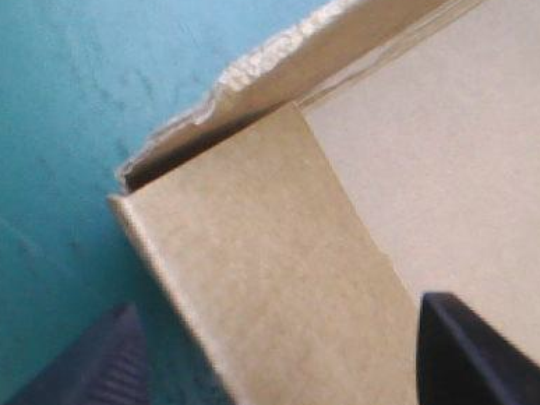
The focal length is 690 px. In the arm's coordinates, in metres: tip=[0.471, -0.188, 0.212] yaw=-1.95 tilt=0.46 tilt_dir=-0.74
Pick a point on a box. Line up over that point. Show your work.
Box: at (493, 126)
Going straight down, the gripper lands at: (217, 281)
Offset right in the picture: about 0.107 m
Offset up in the picture: about 0.056 m
Picture right, in the arm's axes = (cos(yaw), sin(yaw)) = (cos(-1.95), sin(-1.95)) = (-0.370, -0.929)
Picture up, in the arm's axes = (-sin(yaw), cos(yaw)) = (0.929, -0.370)
Move = offset right * picture right + offset up * picture up = 0.107 * (-0.370, -0.929) + 0.056 * (0.929, -0.370) = (0.012, -0.120) m
Target = tip + move = (0.471, -0.188) + (0.012, -0.120) = (0.483, -0.308) m
Distance to move = sqrt(0.012^2 + (-0.120)^2) = 0.121 m
Lined up already (within 0.02 m)? 0.121 >= 0.02, so no
